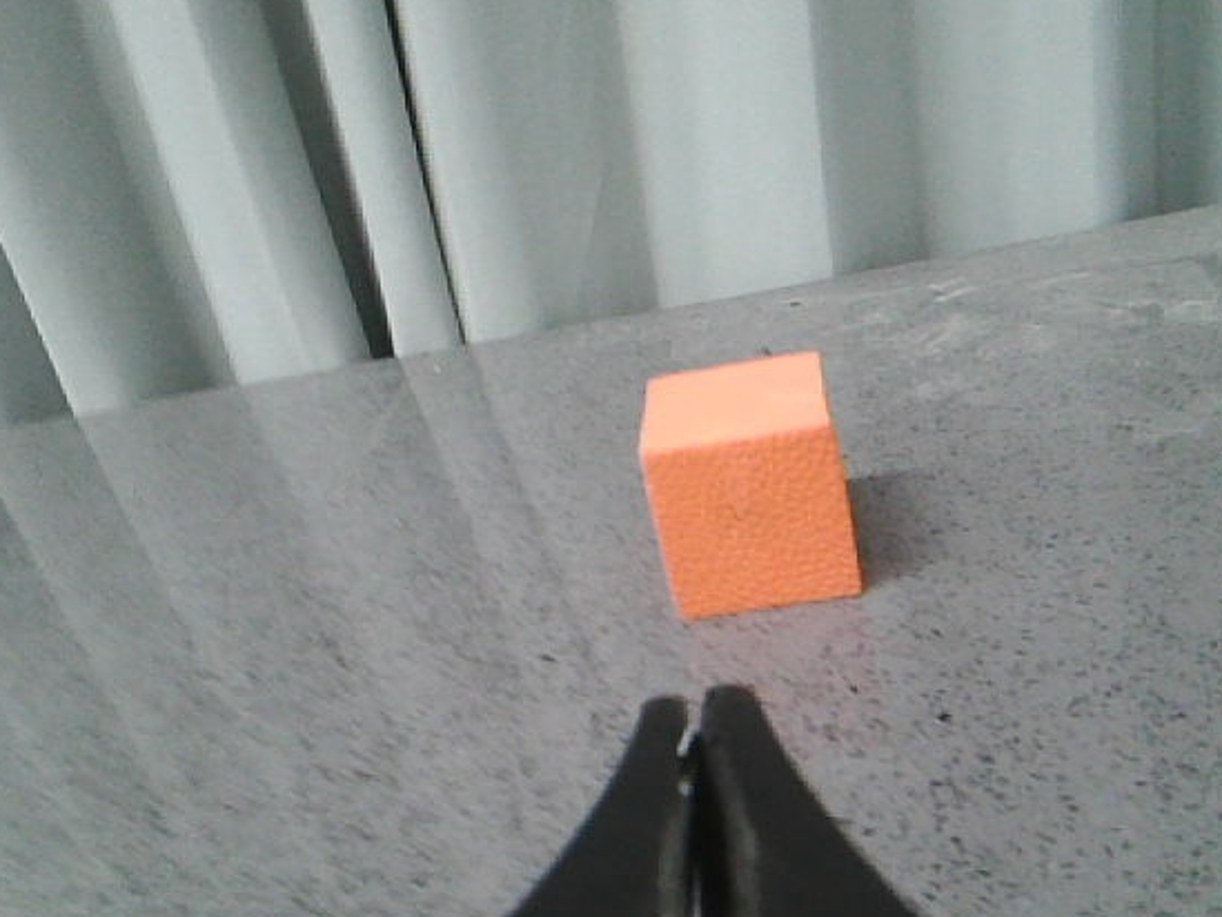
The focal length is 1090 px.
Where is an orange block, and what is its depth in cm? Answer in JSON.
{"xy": [742, 468], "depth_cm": 32.7}
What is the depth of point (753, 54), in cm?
60.3
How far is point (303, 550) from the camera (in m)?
0.453
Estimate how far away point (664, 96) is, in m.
0.620
